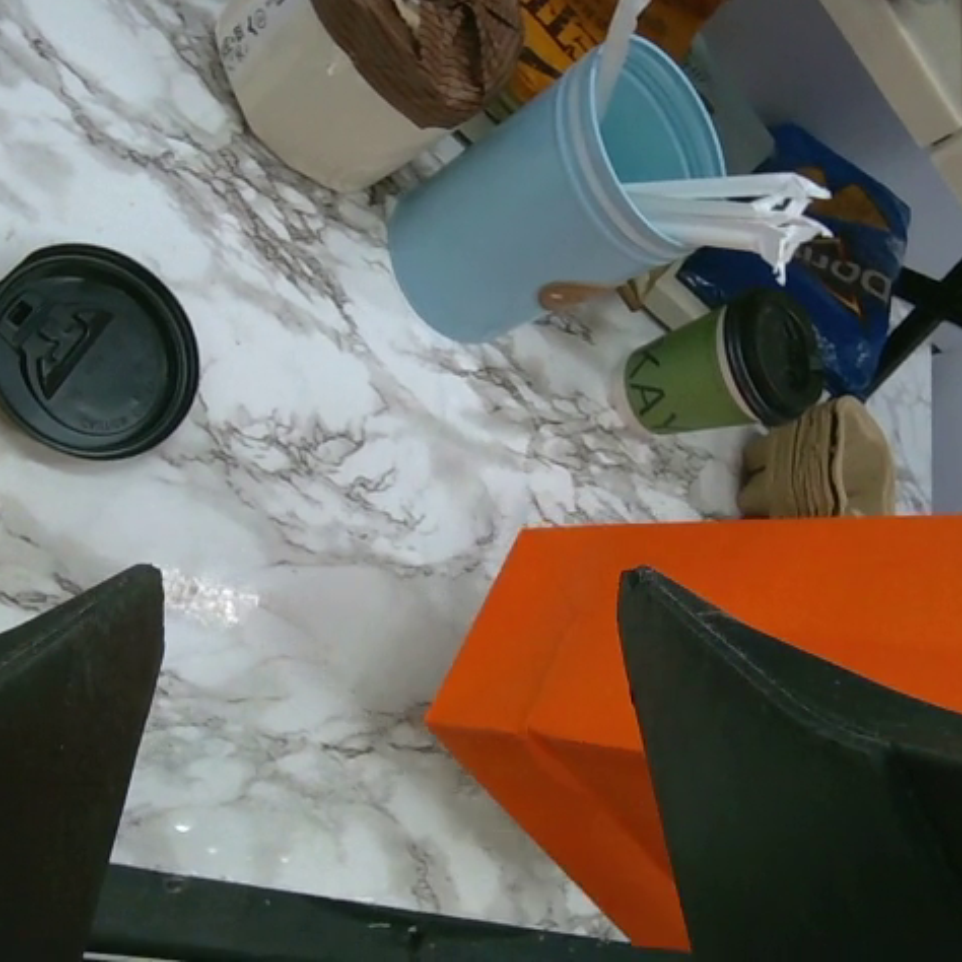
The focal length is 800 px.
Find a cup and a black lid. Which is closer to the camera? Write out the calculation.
Cup: pixel (526, 222), depth ≈ 39.2 cm
Black lid: pixel (88, 354), depth ≈ 34.6 cm
Depths: 34.6 < 39.2
Closer: black lid
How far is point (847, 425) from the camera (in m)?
0.616
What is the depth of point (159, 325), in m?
0.366
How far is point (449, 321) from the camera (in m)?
0.470
